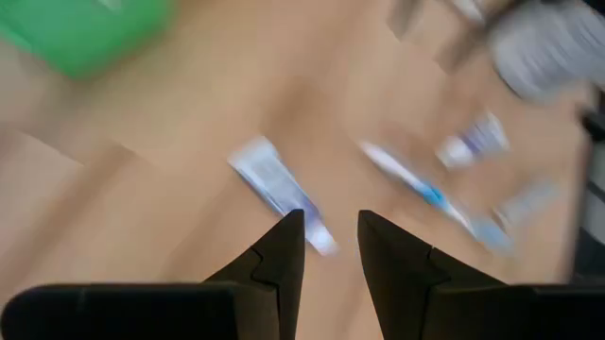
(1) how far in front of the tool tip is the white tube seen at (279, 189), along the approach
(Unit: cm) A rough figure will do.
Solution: about 12 cm
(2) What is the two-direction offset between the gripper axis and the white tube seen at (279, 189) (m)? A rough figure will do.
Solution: left: 0.03 m and down: 0.04 m
